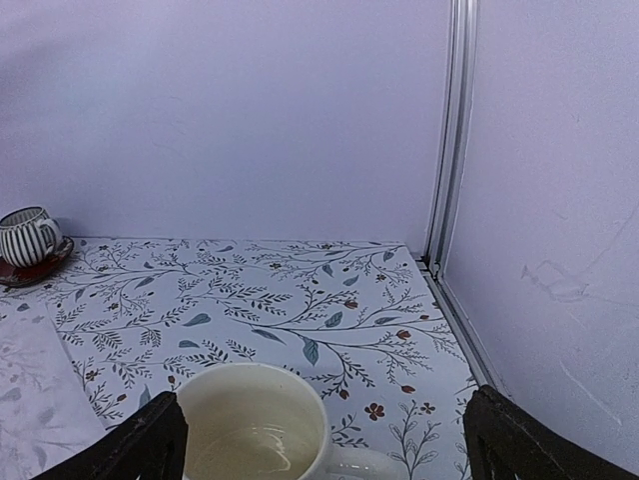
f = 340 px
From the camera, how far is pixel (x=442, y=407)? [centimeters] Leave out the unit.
25.2
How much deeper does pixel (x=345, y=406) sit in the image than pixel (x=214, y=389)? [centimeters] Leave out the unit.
7.3
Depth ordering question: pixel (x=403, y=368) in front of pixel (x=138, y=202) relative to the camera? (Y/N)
Y.
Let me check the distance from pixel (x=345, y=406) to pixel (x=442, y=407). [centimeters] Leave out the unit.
8.3
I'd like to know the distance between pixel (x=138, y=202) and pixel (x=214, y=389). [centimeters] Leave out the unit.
41.2
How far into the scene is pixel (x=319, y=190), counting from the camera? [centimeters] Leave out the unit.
49.7
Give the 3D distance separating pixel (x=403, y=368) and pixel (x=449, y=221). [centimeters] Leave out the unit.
27.3
